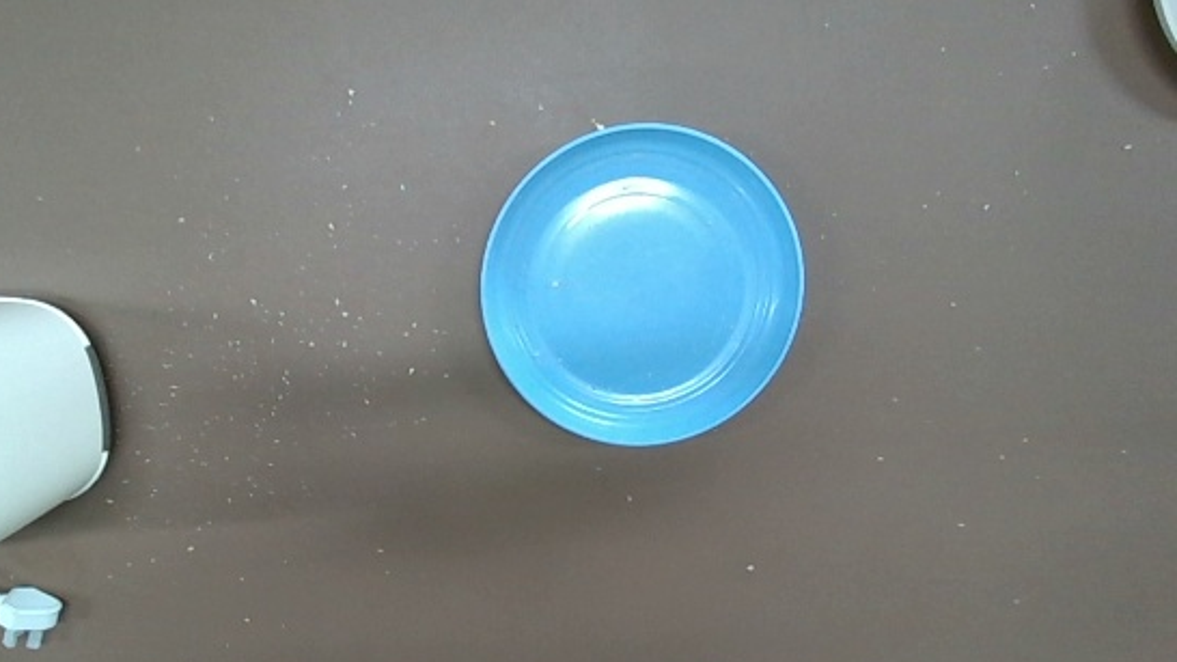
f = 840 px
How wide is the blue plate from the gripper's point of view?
Roughly 198 mm.
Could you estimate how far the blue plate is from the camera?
Depth: 529 mm.
